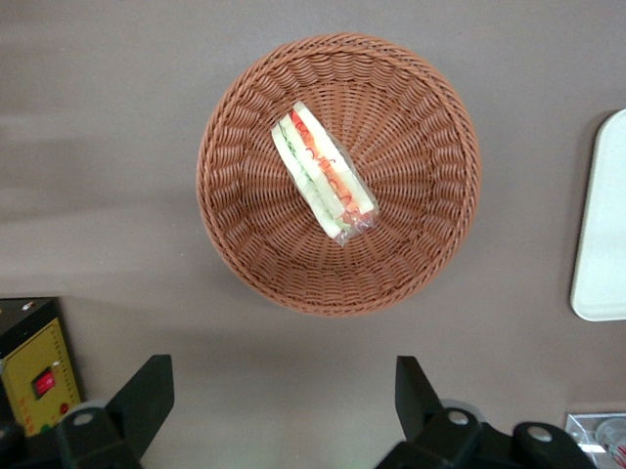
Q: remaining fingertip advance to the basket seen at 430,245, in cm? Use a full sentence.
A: Along the gripper's pointing direction, the basket seen at 430,245 lies ahead of the fingertips by 26.7 centimetres.
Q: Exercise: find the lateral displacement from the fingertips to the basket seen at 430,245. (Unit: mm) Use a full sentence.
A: The sideways correction needed to align the end effector with the basket seen at 430,245 is 143 millimetres to the right.
